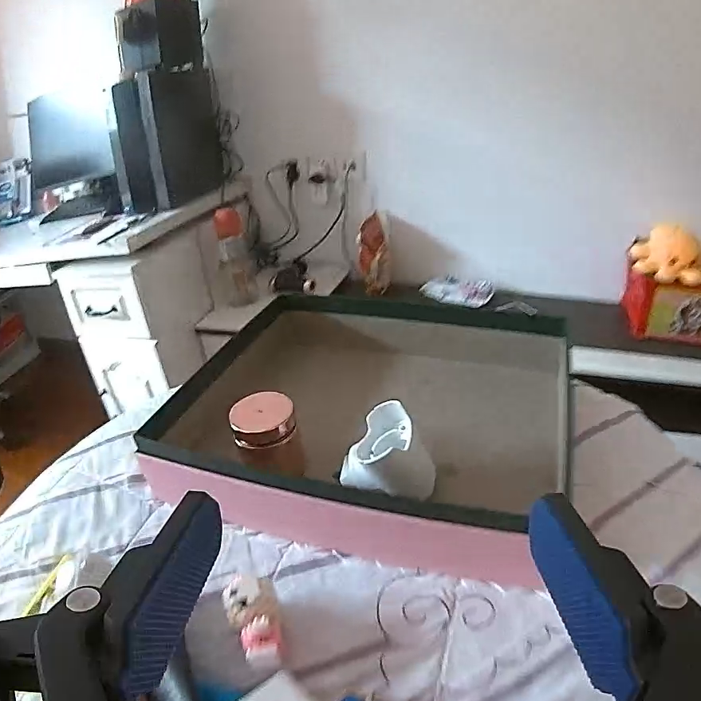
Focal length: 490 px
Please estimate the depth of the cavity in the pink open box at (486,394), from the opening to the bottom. 4.8 centimetres
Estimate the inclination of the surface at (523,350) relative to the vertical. 13°
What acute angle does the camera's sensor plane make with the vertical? 29°
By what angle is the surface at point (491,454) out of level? 4°
